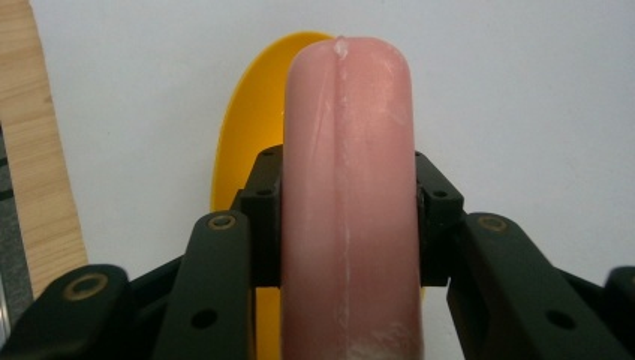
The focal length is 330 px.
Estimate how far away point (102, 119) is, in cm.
17.0
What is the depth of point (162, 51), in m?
0.179
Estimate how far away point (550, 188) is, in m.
0.170
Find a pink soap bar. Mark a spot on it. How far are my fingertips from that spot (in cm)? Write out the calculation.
Where the fingertips would meet: at (332, 166), depth ≈ 10.8 cm
Pink soap bar: at (351, 302), depth ≈ 5.8 cm
Ahead = object depth - fingertip depth = 5.8 - 10.8 = -5.0 cm
Right of the fingertips ≈ 0.1 cm
Down from the fingertips ≈ 2.6 cm
Distance = sqrt(ahead^2 + right^2 + down^2) = sqrt((-5.0)^2 + 0.1^2 + 2.6^2) = 5.6 cm
